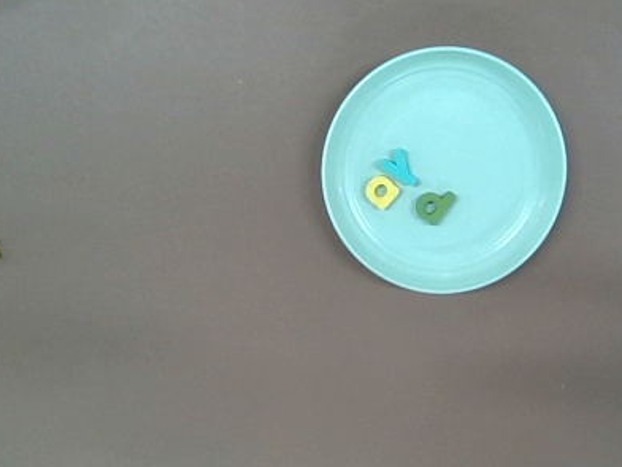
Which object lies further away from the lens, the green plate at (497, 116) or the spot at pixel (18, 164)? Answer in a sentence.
For the green plate at (497, 116) versus the spot at pixel (18, 164), the deeper object is the spot at pixel (18, 164).
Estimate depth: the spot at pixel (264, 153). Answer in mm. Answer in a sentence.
In this image, the depth of the spot at pixel (264, 153) is roughly 541 mm.
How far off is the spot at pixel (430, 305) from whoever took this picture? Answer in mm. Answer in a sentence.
The camera sees the spot at pixel (430, 305) at a depth of 543 mm.
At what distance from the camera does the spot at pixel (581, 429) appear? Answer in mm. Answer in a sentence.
The camera depth at the spot at pixel (581, 429) is 542 mm.
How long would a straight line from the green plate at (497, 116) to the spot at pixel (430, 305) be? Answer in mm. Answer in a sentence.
The spot at pixel (430, 305) lies at a distance from the green plate at (497, 116) of about 173 mm.
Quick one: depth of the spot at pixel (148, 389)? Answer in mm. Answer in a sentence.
Looking through the camera, the spot at pixel (148, 389) is about 604 mm away.
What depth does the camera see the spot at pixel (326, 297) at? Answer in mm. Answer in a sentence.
Along the camera's viewing axis, the spot at pixel (326, 297) is 558 mm out.
